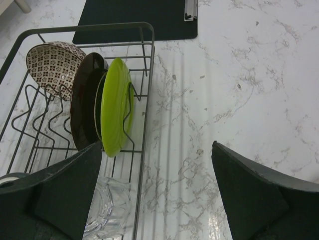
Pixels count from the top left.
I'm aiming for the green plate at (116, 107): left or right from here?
left
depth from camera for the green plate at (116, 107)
9.8 in
